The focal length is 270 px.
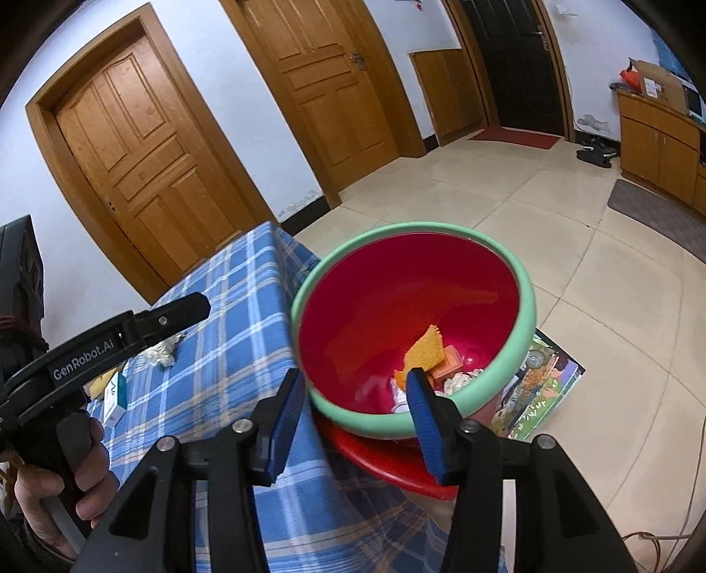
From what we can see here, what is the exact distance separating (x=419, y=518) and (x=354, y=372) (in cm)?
24.0

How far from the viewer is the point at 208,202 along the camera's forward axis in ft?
4.94

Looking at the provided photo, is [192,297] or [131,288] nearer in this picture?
[192,297]

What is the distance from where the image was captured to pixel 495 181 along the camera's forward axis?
1.32m

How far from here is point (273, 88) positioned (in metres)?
1.17

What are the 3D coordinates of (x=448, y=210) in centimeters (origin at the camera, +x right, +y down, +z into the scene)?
(48.7, -49.3, 127.7)

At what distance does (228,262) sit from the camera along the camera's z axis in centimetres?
40.8

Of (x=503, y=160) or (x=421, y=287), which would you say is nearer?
(x=421, y=287)

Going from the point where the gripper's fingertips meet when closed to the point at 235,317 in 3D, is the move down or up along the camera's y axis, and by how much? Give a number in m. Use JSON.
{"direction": "up", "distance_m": 0.024}

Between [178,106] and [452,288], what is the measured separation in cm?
185.0

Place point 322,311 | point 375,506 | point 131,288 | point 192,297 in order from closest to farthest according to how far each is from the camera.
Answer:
point 192,297, point 375,506, point 322,311, point 131,288

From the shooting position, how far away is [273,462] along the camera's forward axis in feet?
0.22

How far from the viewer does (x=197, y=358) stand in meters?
0.27

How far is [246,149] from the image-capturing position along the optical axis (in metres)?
1.29

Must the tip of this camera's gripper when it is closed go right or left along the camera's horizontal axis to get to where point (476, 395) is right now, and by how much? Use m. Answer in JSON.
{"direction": "right", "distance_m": 0.078}

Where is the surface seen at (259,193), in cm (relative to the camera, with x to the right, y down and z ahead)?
(-57.0, -68.4, 146.7)

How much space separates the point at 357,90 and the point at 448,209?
129.2cm

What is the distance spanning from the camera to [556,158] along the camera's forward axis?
128.3cm

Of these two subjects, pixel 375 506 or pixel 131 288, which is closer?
pixel 375 506

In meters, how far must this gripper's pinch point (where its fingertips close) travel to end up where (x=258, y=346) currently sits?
0.14

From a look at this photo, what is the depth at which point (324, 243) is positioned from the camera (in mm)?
1513

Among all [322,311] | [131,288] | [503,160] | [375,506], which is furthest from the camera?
[503,160]

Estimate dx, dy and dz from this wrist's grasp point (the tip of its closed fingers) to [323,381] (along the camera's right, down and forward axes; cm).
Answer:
(-3.4, 4.7, 16.1)

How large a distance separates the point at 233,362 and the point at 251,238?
0.864 feet

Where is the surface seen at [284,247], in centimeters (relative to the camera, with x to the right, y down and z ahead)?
(-12.3, -10.5, 46.9)

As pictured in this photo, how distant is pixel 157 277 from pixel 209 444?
1941 millimetres

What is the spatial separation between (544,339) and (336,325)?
1.204 ft
